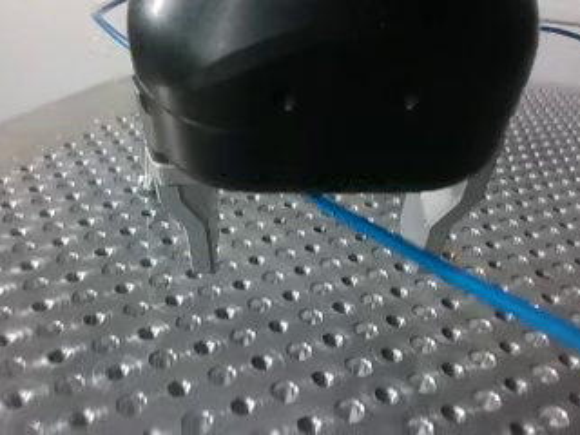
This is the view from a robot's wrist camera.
Question: how far past pixel (100, 243) is pixel (541, 147), depth-wise
Answer in a sentence.
Answer: Depth difference is 18.8 cm.

Question: Between pixel (15, 31) and pixel (283, 370), which is further from where the shot was taken? Answer in a sentence.
Answer: Pixel (15, 31) sits farther back.

Question: Distance of pixel (20, 42) from the lens? Tell me briefly.
Answer: Close to 131.0 cm.

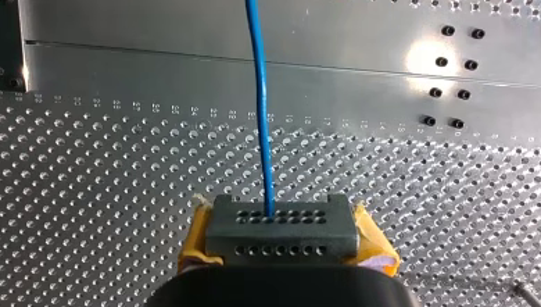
Question: Distance of pixel (110, 278) from the lens? Tell me briefly.
Answer: Close to 49.6 cm.

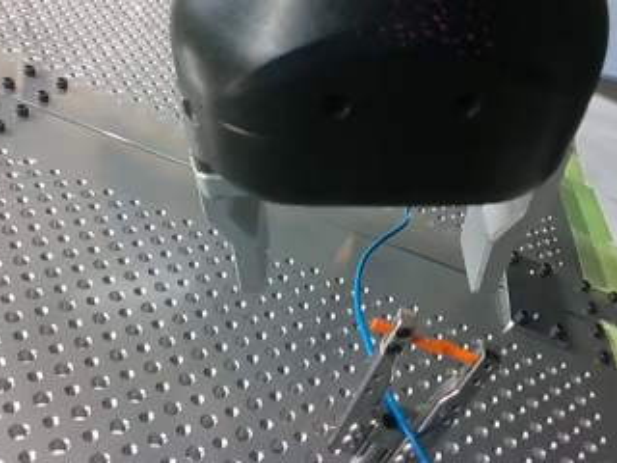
Question: Distance of pixel (180, 207) from the lens? Tell me briefly.
Answer: Close to 44.2 cm.

